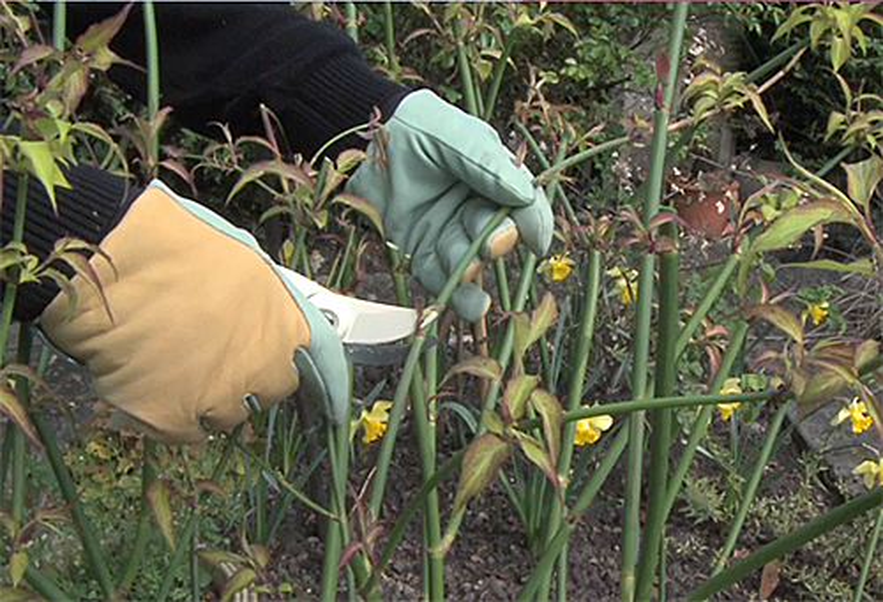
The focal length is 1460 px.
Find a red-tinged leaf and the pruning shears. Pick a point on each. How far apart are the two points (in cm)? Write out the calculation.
Red-tinged leaf: pixel (274, 172), depth ~ 72.0 cm
Pruning shears: pixel (364, 323), depth ~ 77.8 cm
Offset in the image plane ~ 8.6 cm
Depth offset = 77.8 - 72.0 = 5.8 cm
Straight-line distance = sqrt(offset in the image plane**2 + depth offset**2) = sqrt(8.6**2 + 5.8**2) = 10.4 cm
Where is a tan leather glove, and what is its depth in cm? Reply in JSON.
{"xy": [193, 323], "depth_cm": 67.6}
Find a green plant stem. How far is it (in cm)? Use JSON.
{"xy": [647, 320], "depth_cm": 72.6}
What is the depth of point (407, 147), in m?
0.84
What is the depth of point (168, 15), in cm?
87.0
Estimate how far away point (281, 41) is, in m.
0.87
